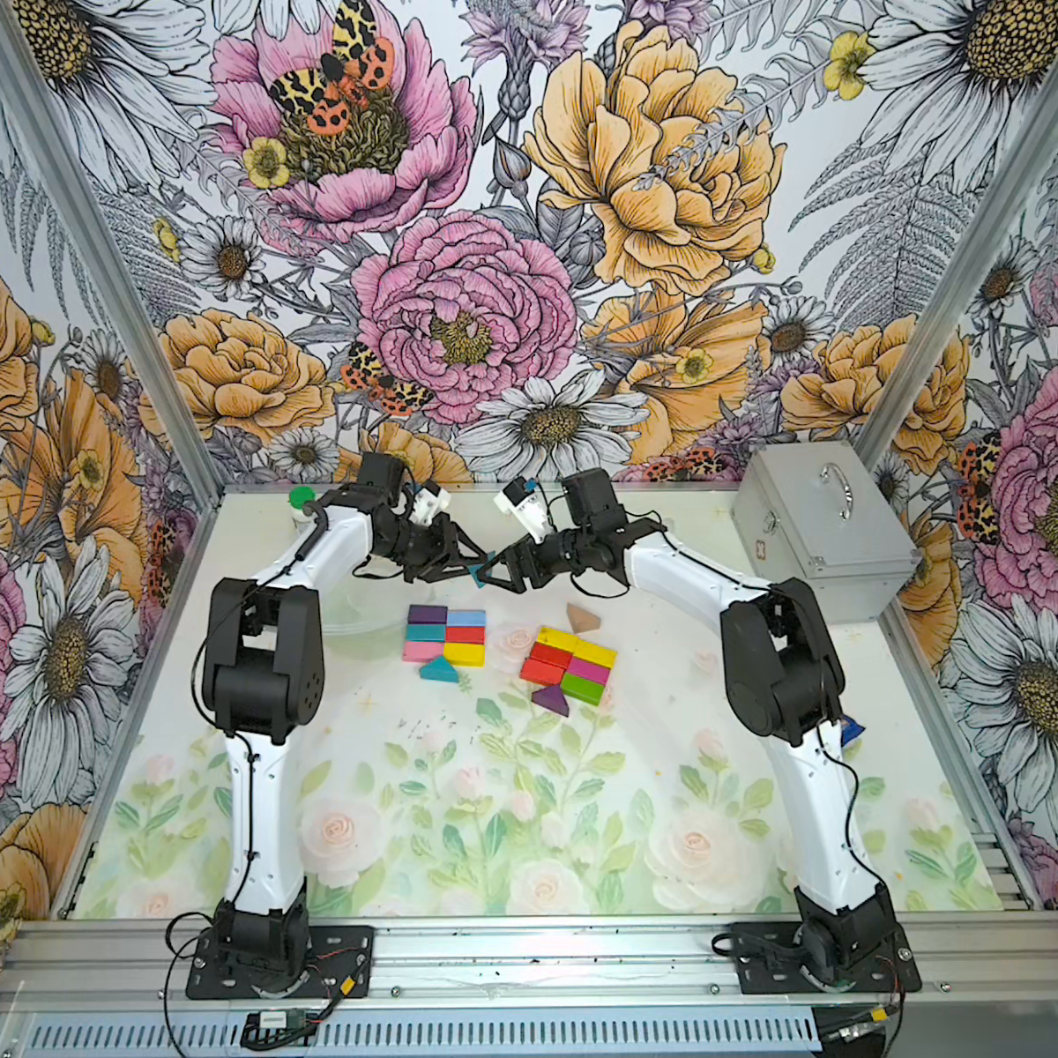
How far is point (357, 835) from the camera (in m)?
0.850
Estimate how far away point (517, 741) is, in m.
0.929
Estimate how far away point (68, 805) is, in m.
0.872
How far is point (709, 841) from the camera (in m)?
0.842
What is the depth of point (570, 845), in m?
0.841
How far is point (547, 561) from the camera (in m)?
0.906
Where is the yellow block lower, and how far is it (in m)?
(463, 654), 0.999 m
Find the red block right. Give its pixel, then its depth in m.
(558, 658), 0.998 m
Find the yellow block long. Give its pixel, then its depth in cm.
(563, 640), 102.4 cm
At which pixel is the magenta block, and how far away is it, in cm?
(577, 666), 99.0 cm
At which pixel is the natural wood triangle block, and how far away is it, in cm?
(582, 620), 104.0 cm
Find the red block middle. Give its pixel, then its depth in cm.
(532, 669), 98.9 cm
